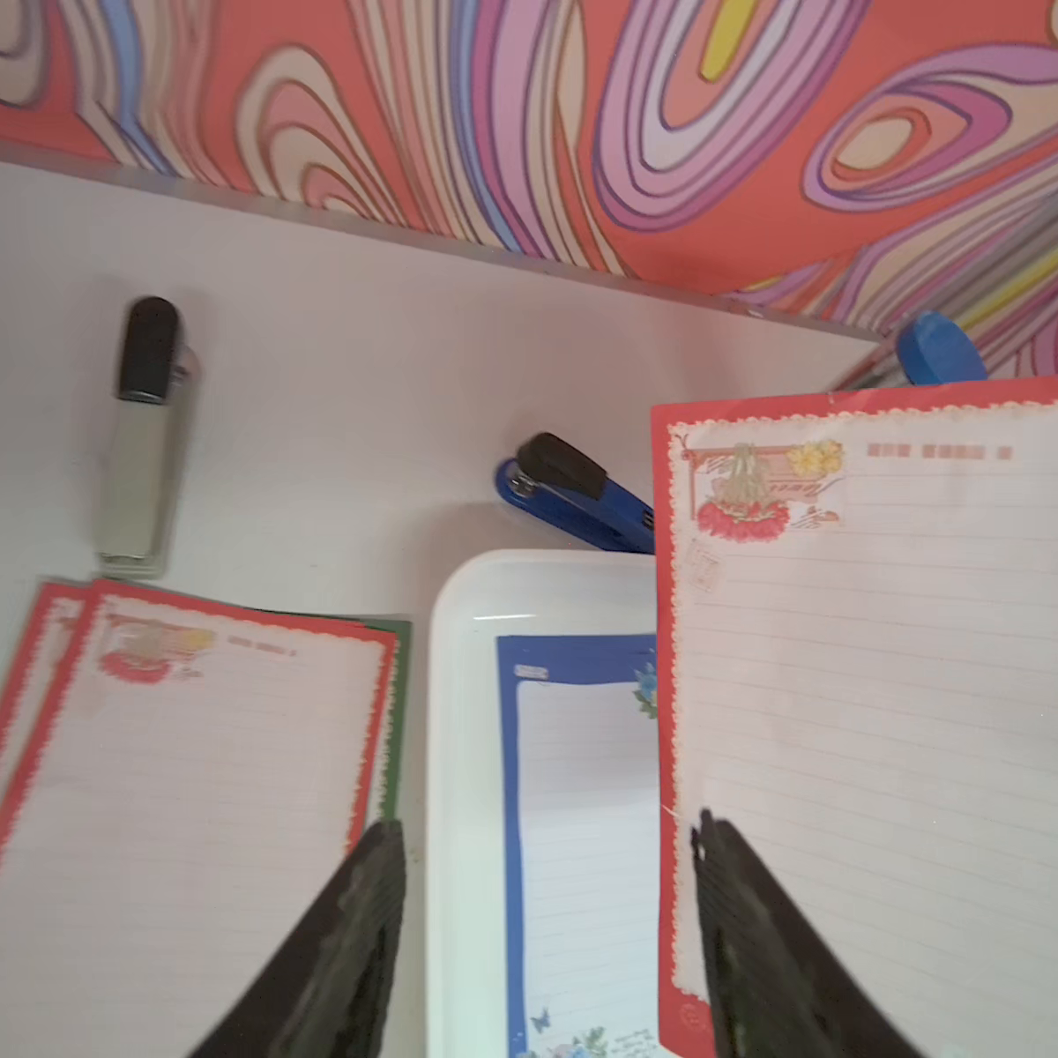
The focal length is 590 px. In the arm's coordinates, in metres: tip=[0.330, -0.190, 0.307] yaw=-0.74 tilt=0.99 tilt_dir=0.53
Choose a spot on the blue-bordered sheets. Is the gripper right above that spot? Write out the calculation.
Blue-bordered sheets: at (585, 825)
Where the gripper would land: (336, 838)
Error right in the image: about 0.155 m
Error up in the image: about 0.006 m
Image right, in the arm's axes = (cos(yaw), sin(yaw)) = (cos(-0.74), sin(-0.74)) = (0.738, -0.674)
Image up, in the arm's axes = (-sin(yaw), cos(yaw)) = (0.674, 0.738)
Move = error right * image right + error up * image up = 0.155 * (0.738, -0.674) + 0.006 * (0.674, 0.738) = (0.118, -0.100) m
New position = tip + move = (0.330, -0.190) + (0.118, -0.100) = (0.448, -0.290) m
Distance to move = sqrt(0.118^2 + (-0.100)^2) = 0.155 m
Lined up (within 0.02 m)? 0.155 >= 0.02, so no
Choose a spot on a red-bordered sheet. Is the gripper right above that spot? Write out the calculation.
Red-bordered sheet: at (960, 686)
Where the gripper would land: (336, 838)
Error right in the image: about 0.153 m
Error up in the image: about 0.042 m
Image right, in the arm's axes = (cos(yaw), sin(yaw)) = (cos(-0.74), sin(-0.74)) = (0.738, -0.674)
Image up, in the arm's axes = (-sin(yaw), cos(yaw)) = (0.674, 0.738)
Move = error right * image right + error up * image up = 0.153 * (0.738, -0.674) + 0.042 * (0.674, 0.738) = (0.141, -0.072) m
New position = tip + move = (0.330, -0.190) + (0.141, -0.072) = (0.471, -0.262) m
Distance to move = sqrt(0.141^2 + (-0.072)^2) = 0.158 m
Lined up (within 0.02 m)? 0.158 >= 0.02, so no
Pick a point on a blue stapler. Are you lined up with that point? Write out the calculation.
Blue stapler: at (568, 499)
Where the gripper would land: (336, 838)
Error right in the image: about 0.133 m
Error up in the image: about 0.216 m
Image right, in the arm's axes = (cos(yaw), sin(yaw)) = (cos(-0.74), sin(-0.74)) = (0.738, -0.674)
Image up, in the arm's axes = (-sin(yaw), cos(yaw)) = (0.674, 0.738)
Move = error right * image right + error up * image up = 0.133 * (0.738, -0.674) + 0.216 * (0.674, 0.738) = (0.244, 0.070) m
New position = tip + move = (0.330, -0.190) + (0.244, 0.070) = (0.574, -0.120) m
Distance to move = sqrt(0.244^2 + 0.070^2) = 0.254 m
Lined up (within 0.02 m)? 0.254 >= 0.02, so no
